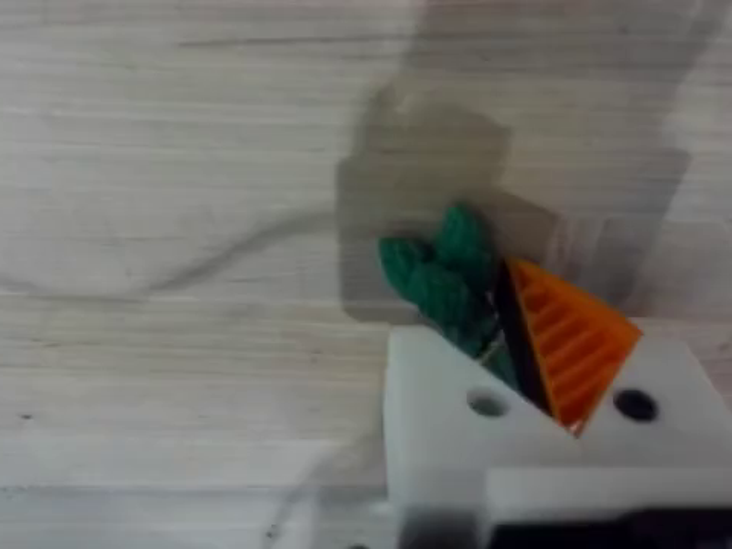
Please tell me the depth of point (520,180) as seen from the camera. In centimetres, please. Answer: 17.6 cm
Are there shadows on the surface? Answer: Yes, there are shadows on the surface.
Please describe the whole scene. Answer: A close view looks down on a pale surface with wood-like grain and some soft shadows. A lumpy green object lies next to an orange ridged piece with a black edge. A white part with round holes comes in from the bottom right.
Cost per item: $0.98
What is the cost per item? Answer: The cost per item is $0.98.
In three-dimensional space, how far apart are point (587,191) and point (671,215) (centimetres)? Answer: 3.2 cm
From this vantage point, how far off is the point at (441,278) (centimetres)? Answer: 18.3 cm
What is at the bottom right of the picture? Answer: It is a white part with round holes in it, probably part of the gripper.
